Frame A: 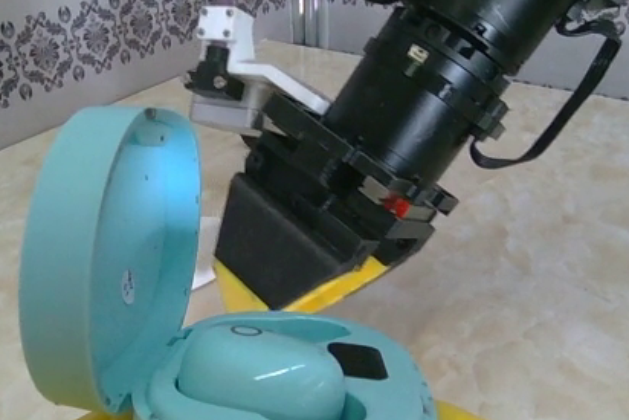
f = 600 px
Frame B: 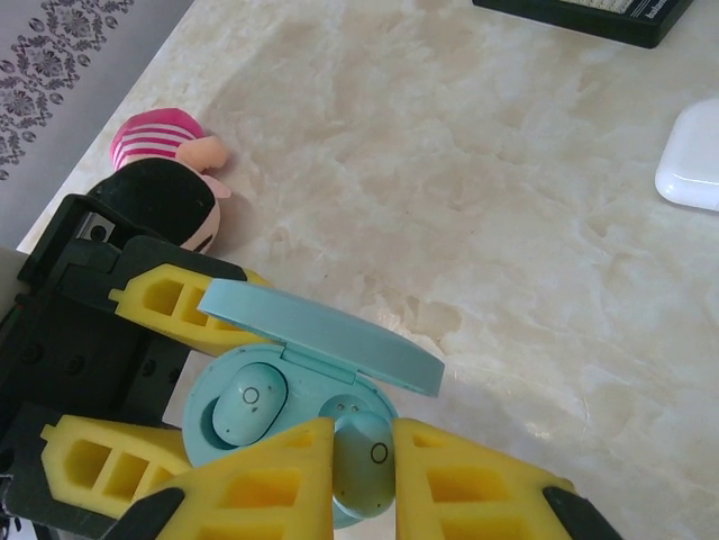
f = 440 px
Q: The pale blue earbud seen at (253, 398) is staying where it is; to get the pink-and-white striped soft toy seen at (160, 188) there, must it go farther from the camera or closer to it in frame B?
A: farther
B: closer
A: B
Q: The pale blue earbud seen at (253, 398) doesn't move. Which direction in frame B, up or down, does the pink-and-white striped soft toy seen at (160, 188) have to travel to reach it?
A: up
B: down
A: B
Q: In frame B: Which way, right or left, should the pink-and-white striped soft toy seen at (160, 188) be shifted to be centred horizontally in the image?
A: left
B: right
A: B
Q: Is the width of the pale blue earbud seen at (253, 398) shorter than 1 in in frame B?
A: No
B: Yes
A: B
